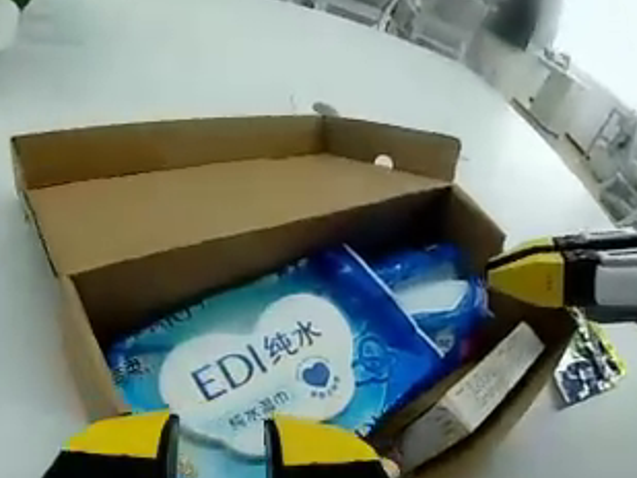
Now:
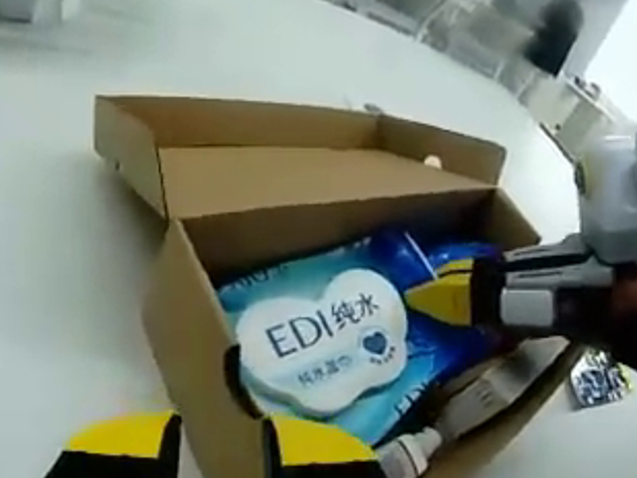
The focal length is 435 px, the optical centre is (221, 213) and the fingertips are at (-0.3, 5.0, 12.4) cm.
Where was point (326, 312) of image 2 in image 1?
[258, 346]
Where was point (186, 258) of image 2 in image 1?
[78, 315]
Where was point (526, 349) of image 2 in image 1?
[498, 358]
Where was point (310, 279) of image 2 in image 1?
[239, 311]
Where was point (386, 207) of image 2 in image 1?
[322, 223]
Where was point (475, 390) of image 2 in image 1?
[435, 415]
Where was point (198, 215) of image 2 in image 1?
[90, 268]
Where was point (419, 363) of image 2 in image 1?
[369, 391]
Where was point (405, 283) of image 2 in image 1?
[351, 303]
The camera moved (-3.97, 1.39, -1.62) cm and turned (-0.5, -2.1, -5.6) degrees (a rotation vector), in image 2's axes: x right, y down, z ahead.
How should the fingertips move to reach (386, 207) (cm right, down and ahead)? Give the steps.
Match in image 1: (322, 223)
Lens distortion: too large to triangulate
Depth ~ 25.7 cm
Right of the camera ~ 10.2 cm
Down from the camera ~ -0.4 cm
From the fingertips = (right, down, depth) - fingertips = (10.2, -0.4, 25.7) - (-0.3, 5.0, 12.4) = (10.5, -5.4, 13.3) cm
Between the fingers? no
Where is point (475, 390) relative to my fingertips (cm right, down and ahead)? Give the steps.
Match in image 1: (435, 415)
Lens distortion: too large to triangulate
Depth ~ 21.0 cm
Right of the camera ~ 15.0 cm
Down from the camera ~ 10.4 cm
From the fingertips = (right, down, depth) - fingertips = (15.0, 10.4, 21.0) - (-0.3, 5.0, 12.4) = (15.3, 5.4, 8.6) cm
Between the fingers? no
